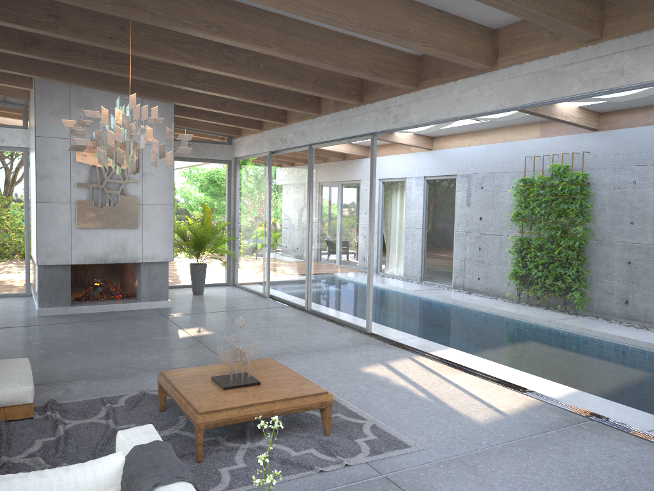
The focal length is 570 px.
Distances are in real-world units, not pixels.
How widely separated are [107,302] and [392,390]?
567cm

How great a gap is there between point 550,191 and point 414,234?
415cm

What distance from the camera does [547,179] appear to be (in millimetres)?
9919

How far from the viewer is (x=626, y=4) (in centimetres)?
439

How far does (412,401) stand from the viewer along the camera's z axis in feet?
16.8

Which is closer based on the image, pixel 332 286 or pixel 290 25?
pixel 290 25

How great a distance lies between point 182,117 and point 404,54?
228 inches

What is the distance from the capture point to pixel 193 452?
12.8 ft

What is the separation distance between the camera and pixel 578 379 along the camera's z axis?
6.13 metres

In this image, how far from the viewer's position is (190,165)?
38.3ft

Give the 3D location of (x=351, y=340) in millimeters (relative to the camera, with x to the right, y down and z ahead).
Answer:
(323, 1244, 7429)

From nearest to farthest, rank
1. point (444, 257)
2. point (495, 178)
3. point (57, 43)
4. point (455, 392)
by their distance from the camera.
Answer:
point (455, 392) → point (57, 43) → point (495, 178) → point (444, 257)

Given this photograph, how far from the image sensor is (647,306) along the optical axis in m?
8.64

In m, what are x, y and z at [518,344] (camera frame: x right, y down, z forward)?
(2.58, 1.34, 7.65)

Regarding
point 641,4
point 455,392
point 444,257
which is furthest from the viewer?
point 444,257

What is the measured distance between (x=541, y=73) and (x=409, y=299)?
6.70 m

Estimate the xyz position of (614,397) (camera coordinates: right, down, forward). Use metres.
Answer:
(2.82, 1.49, 5.56)

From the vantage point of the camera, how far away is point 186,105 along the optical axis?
8.89 metres

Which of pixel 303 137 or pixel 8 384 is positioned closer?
pixel 8 384

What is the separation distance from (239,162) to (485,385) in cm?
773

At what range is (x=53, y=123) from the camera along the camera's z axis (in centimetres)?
845

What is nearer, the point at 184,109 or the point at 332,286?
the point at 332,286

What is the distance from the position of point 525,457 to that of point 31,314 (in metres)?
7.56
